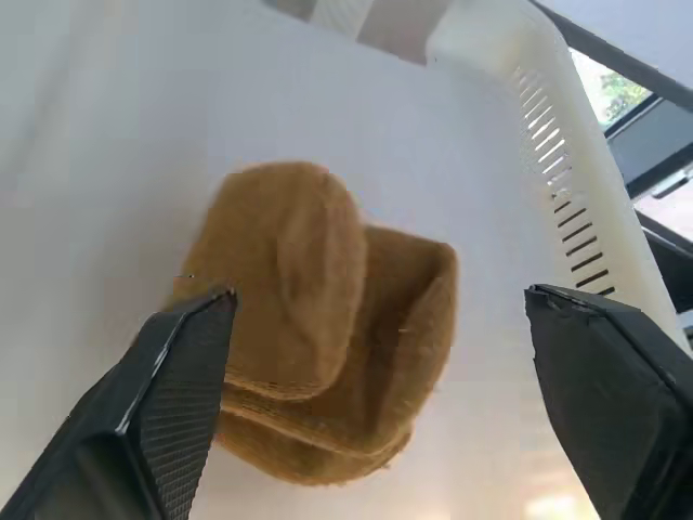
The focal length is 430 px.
Input: what depth is point <149, 323> at
Output: 7.5 cm
Input: What's the distance between point <206, 261> and point <593, 219>?
Output: 20.7 cm
Input: I'm wondering how far point <212, 256> is from point <582, 262>.
Output: 19.7 cm
Input: If I'm looking through this camera, how far away is point <595, 321>?
Output: 7.4 cm
